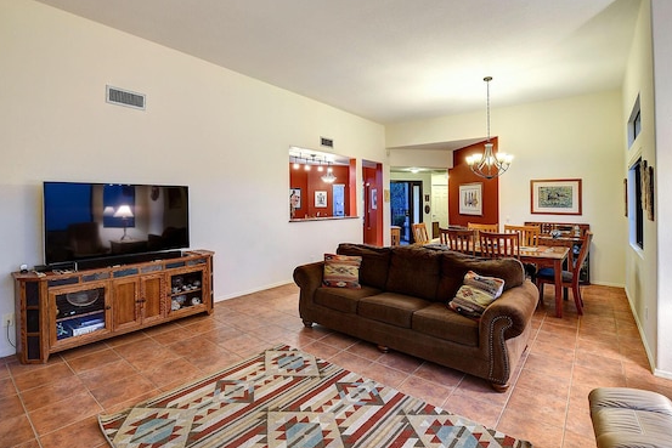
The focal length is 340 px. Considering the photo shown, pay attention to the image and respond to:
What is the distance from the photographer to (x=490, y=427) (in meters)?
2.12

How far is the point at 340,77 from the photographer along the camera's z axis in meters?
4.92

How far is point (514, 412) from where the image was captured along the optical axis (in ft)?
7.55

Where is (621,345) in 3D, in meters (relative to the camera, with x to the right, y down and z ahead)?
(2.74, 1.17, 3.34)

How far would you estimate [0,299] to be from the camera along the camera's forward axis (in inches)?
118

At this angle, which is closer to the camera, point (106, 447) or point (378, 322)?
point (106, 447)

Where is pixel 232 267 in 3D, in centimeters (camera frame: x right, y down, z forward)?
(-152, 64, 489)

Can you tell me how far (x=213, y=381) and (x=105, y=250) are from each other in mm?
1857

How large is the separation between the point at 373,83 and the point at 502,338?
13.3 feet

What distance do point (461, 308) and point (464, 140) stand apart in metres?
4.98

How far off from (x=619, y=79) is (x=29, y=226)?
761 centimetres

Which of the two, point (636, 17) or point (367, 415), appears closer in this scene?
point (367, 415)

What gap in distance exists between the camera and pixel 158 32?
3632 mm

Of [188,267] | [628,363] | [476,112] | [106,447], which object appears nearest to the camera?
[106,447]

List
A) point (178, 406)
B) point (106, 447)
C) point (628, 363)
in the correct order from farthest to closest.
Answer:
point (628, 363) → point (178, 406) → point (106, 447)

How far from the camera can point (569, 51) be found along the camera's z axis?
4.10 m

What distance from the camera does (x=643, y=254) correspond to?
343 cm

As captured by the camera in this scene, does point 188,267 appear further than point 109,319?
Yes

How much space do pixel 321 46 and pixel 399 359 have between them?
3518 mm

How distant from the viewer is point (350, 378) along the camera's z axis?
8.81ft

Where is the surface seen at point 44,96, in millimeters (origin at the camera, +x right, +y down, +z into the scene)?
(-2818, -1232, 3149)

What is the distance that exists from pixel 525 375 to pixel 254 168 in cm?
420

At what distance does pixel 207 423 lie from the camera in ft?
6.98
